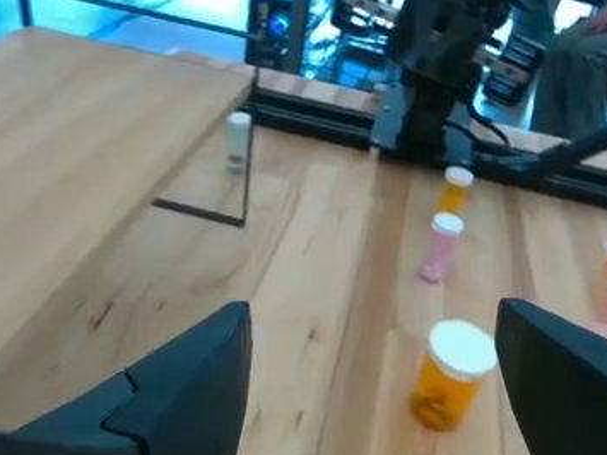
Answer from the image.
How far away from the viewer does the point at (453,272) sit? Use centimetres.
Approximately 52.8cm.
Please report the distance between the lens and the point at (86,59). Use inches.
The depth is 17.0in.
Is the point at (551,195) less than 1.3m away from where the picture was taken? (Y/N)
Y
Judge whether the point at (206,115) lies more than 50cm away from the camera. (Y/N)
N
